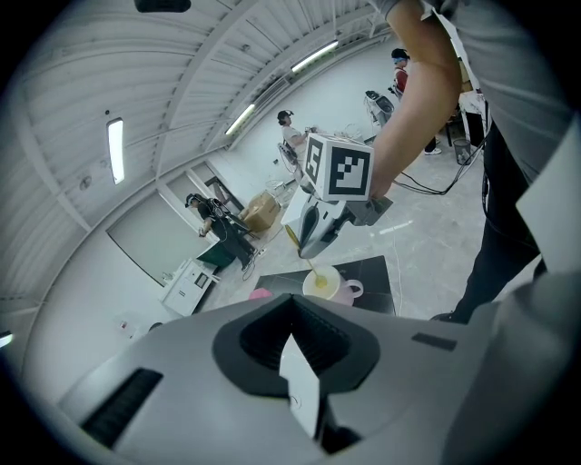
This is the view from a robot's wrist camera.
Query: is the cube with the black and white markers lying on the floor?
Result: No, it's up on the other gripper device, near the person's arm.
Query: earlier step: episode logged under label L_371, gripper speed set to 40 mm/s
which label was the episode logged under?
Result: The episode was logged under label L_371.
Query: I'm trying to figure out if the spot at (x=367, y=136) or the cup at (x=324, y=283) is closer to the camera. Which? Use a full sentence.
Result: Of the two, the spot at (x=367, y=136) and the cup at (x=324, y=283), the one nearest the camera is the cup at (x=324, y=283).
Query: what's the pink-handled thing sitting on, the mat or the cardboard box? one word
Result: Mat
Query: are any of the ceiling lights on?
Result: Yes, several of the ceiling lights are on.
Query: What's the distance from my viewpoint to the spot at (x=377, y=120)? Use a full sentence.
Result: The distance between the lens and the spot at (x=377, y=120) is 2.65 m.
